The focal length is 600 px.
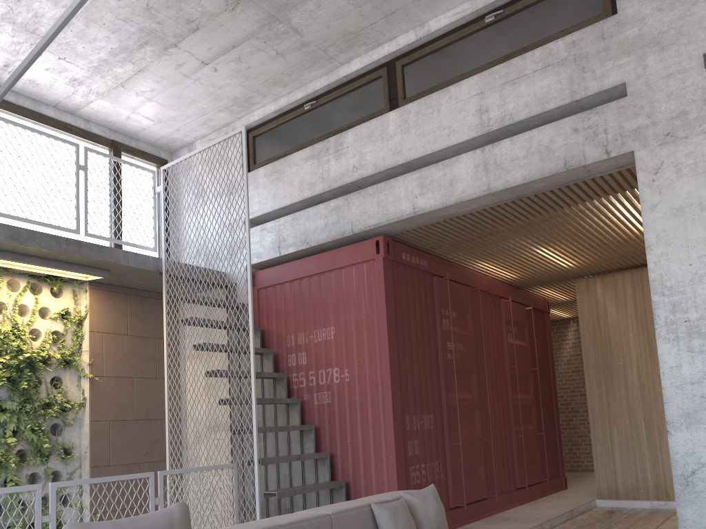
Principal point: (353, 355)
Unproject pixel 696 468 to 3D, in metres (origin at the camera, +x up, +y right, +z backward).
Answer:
(-0.80, 2.41, -4.24)

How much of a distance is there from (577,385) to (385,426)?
779 cm

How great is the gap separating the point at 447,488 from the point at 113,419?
384 cm

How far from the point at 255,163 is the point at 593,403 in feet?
18.3

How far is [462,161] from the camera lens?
552cm

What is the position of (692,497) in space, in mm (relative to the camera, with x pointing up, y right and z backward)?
(-1000, 2387, -4251)

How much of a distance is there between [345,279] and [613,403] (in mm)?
4359

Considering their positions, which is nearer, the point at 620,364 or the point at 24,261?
the point at 24,261

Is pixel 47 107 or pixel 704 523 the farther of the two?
pixel 47 107

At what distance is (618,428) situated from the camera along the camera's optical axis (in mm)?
8231

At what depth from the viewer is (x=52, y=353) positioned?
651cm

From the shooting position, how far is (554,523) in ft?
22.9

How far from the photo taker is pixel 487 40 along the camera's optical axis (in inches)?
219

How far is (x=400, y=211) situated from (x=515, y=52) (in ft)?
5.56

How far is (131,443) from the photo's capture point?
7.02m

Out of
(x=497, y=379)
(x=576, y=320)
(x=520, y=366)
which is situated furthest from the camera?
(x=576, y=320)

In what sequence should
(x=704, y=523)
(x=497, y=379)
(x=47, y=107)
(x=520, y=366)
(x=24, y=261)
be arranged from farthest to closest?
1. (x=520, y=366)
2. (x=497, y=379)
3. (x=47, y=107)
4. (x=24, y=261)
5. (x=704, y=523)

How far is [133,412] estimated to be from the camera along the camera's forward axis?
7094mm

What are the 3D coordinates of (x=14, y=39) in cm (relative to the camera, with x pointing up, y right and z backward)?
(301, -322, -576)

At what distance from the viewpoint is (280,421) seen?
6713 millimetres

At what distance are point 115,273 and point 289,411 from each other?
243cm

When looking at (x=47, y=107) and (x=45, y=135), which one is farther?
(x=47, y=107)

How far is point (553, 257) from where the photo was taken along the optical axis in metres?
7.61
